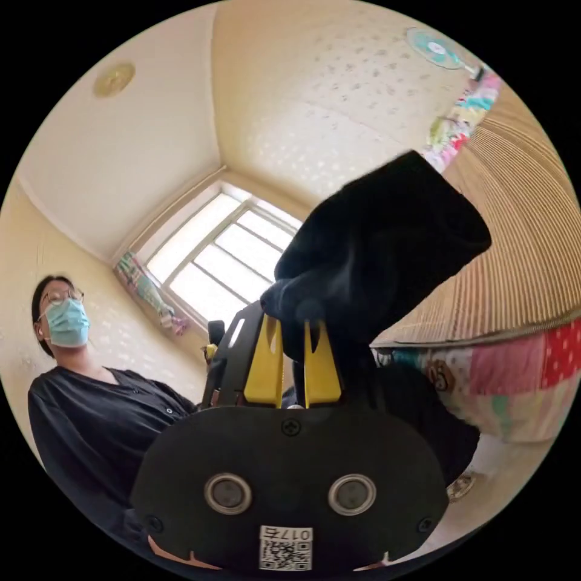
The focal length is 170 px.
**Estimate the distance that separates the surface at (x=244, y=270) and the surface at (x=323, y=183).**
approx 140.9 centimeters

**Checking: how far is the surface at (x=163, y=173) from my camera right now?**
Maybe 149.6 centimeters.

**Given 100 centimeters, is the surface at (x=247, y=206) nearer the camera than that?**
no

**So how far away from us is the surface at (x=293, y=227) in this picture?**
Roughly 222.0 centimeters from the viewpoint.

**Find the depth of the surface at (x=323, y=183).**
Around 167.8 centimeters.

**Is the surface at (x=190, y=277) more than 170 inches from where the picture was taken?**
no

